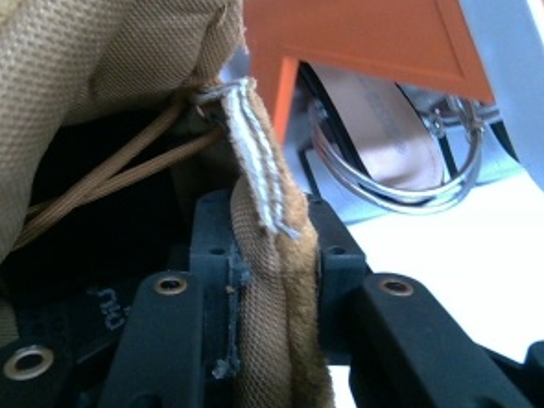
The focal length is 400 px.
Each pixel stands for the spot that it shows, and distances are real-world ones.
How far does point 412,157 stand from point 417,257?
94 millimetres

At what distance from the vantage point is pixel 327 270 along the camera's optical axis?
0.265 ft

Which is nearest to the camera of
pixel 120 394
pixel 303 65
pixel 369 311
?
pixel 120 394

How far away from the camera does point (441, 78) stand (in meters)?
0.104

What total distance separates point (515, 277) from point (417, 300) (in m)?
0.286

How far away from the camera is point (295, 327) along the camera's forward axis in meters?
0.080

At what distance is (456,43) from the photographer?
9.9 cm

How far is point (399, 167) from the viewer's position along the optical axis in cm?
20.8

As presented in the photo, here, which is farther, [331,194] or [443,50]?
[331,194]

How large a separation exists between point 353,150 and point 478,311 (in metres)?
0.170

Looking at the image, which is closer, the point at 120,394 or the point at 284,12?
the point at 120,394

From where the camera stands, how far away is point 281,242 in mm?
83

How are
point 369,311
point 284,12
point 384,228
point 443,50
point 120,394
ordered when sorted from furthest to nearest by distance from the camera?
point 384,228
point 284,12
point 443,50
point 369,311
point 120,394

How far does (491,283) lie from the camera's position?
303 millimetres

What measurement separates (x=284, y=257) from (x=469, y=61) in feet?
0.205

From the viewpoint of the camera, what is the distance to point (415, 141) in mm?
218

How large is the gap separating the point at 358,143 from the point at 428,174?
4.3 cm

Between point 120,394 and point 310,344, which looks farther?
point 310,344

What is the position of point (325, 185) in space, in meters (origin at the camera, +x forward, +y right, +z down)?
(0.233, 0.030, -0.011)

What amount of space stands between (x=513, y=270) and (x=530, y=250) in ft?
0.083

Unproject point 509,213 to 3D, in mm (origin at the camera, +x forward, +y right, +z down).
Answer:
(324, 178, 7)

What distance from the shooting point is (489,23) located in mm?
90

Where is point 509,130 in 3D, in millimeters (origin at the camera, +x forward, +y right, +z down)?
(92, 51, -16)
